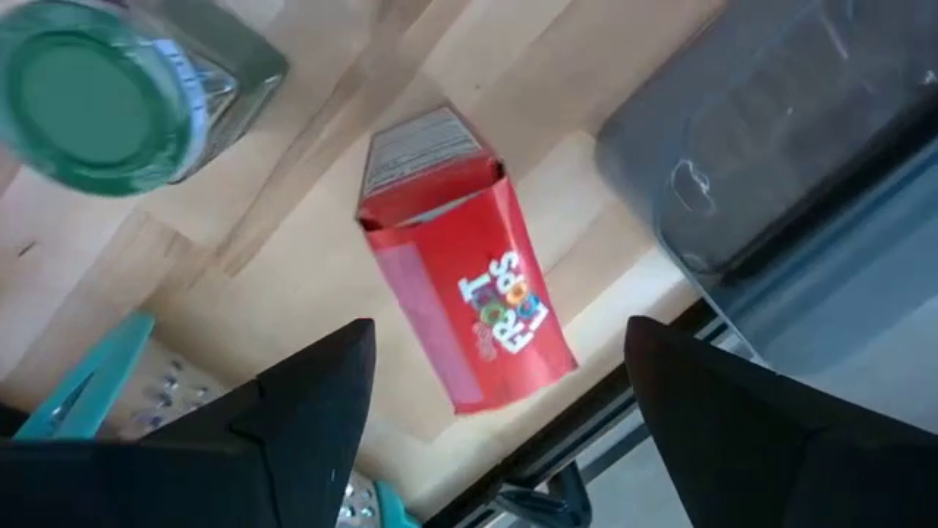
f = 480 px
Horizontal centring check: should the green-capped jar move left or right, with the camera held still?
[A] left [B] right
[B]
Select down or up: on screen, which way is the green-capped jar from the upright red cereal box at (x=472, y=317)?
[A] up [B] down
[A]
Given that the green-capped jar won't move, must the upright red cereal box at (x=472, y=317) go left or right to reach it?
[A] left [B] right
[A]
